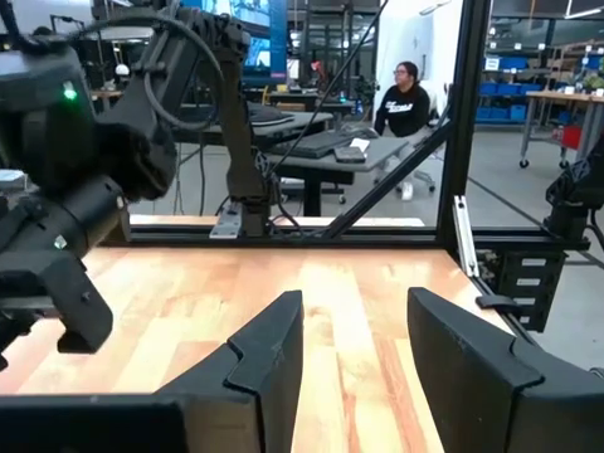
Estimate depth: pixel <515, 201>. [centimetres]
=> 353
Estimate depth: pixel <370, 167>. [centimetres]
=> 115
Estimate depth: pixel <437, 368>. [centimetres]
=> 8
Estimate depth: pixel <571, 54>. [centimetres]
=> 484
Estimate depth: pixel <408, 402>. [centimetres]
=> 40
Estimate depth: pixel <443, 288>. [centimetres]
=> 63
